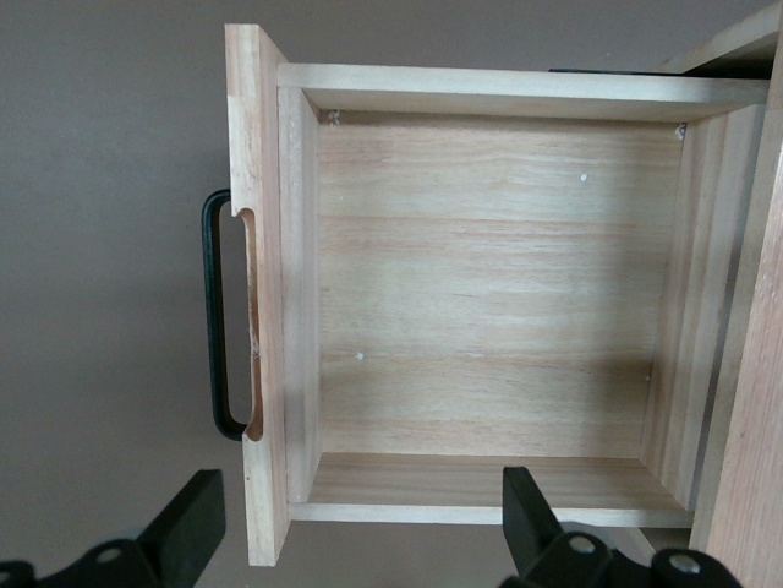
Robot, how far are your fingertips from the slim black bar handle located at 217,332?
18.3 centimeters
